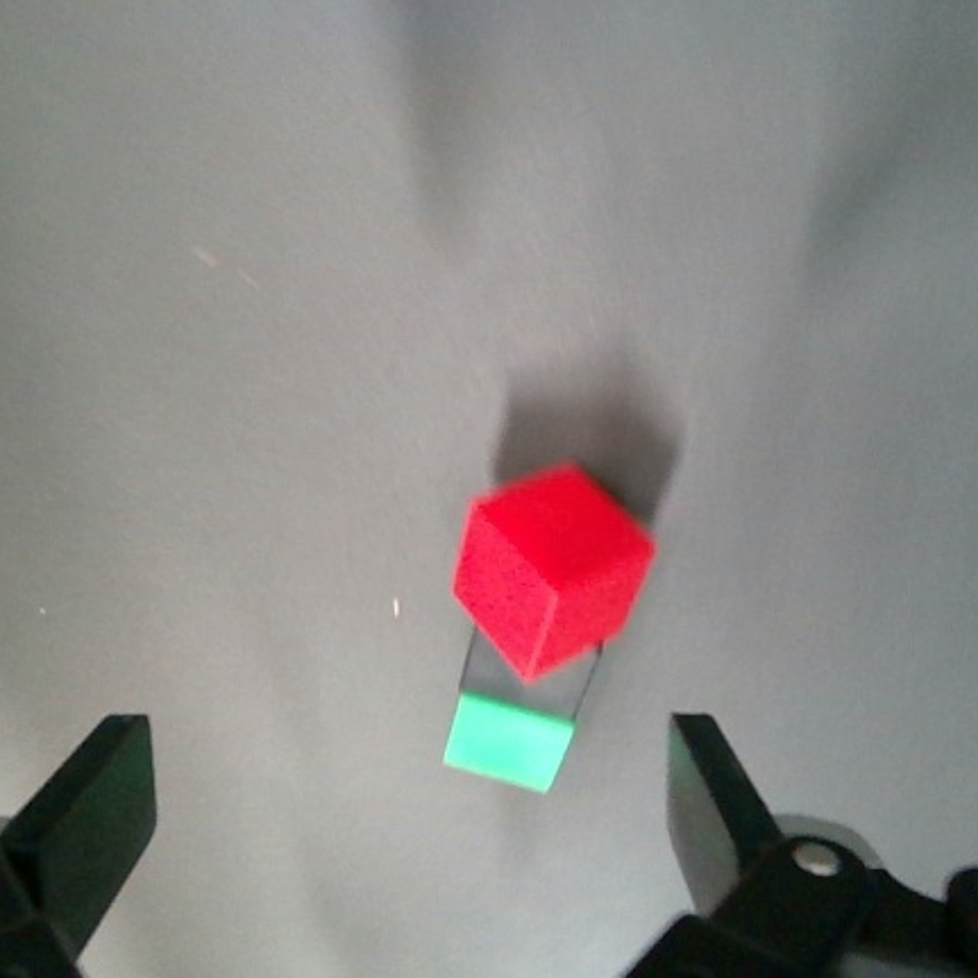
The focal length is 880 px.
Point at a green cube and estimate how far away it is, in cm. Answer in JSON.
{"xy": [502, 740], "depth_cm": 26.7}
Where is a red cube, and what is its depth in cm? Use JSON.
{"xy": [552, 557], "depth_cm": 21.2}
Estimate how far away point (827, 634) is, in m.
0.26
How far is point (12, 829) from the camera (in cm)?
11.6
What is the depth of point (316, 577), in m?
0.29
